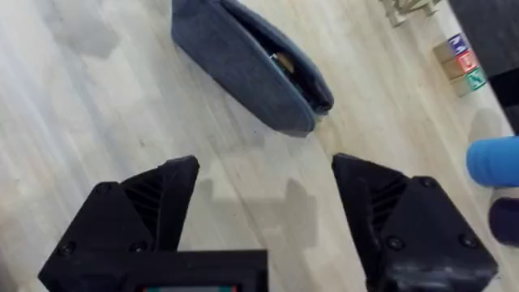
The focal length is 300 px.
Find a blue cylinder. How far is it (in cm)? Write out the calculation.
Pixel: (492, 153)
Edges: (492, 139), (492, 186)
Apparent size = 186 - 139 = 47 px
Physical size ~ 7.1 cm
Depth = focal length * physical size / apparent size = 300 * 7.1 / 47 = 45.3 cm
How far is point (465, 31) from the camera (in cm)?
156.4
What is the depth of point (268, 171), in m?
0.400
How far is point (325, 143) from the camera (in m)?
0.421
